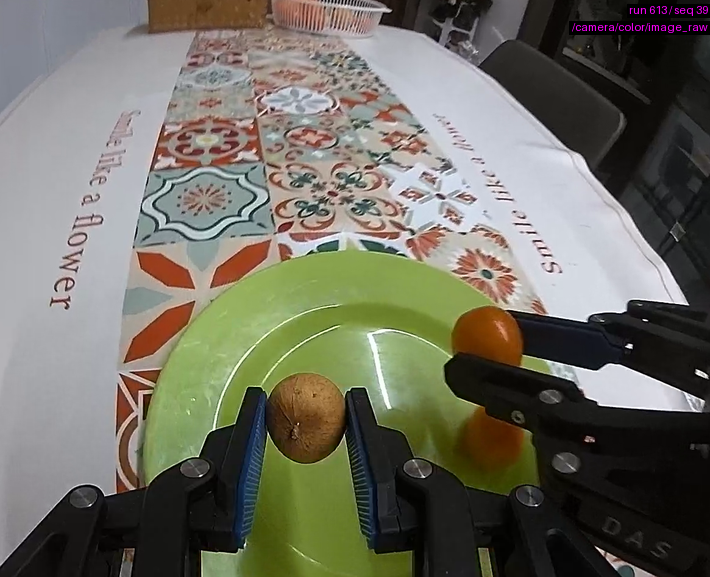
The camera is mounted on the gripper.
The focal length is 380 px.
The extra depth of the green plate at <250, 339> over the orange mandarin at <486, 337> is 0.04 m.
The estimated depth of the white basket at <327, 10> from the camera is 0.61 m.
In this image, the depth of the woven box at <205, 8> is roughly 0.55 m.
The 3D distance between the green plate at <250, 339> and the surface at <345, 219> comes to 0.13 m.
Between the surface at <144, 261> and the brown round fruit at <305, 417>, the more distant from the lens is the surface at <144, 261>.
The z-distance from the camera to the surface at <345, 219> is 0.27 m.
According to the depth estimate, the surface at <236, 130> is 0.33 m from the camera.
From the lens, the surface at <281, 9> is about 0.62 m away.
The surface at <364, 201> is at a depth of 0.29 m.
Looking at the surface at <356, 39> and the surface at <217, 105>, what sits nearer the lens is the surface at <217, 105>.
